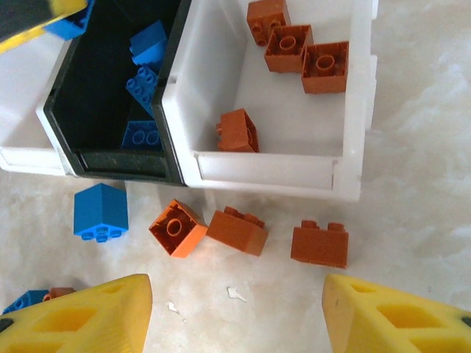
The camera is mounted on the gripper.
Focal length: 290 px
Prompt: Please state which is bigger in real life, the blue lego at <100, 206> or the orange brick at <316, 245>.
Response: the blue lego

Prompt: Someone wants to drag the blue lego at <100, 206> to the orange brick at <316, 245>. Do they drag it right or left in the picture?
Response: right

